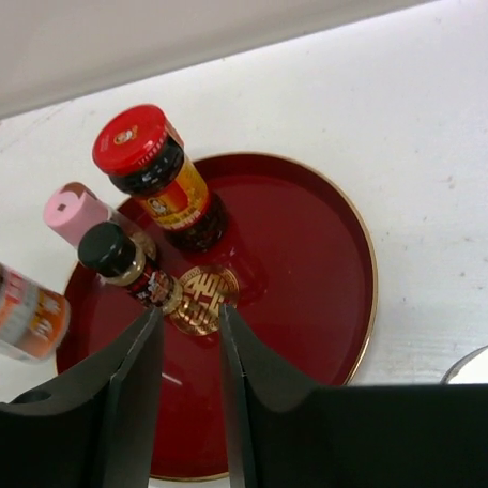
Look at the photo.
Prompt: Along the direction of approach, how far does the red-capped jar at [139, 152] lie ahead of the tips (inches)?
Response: 6.8 in

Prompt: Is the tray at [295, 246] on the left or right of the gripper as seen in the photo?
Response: Right

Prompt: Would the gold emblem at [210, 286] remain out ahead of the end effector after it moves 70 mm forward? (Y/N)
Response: Y

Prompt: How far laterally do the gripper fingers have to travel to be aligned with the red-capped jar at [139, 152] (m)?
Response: 0.040 m left

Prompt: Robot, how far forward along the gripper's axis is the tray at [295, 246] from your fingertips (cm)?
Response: 16.6 cm

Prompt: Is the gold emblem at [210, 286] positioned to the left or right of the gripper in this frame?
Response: Right

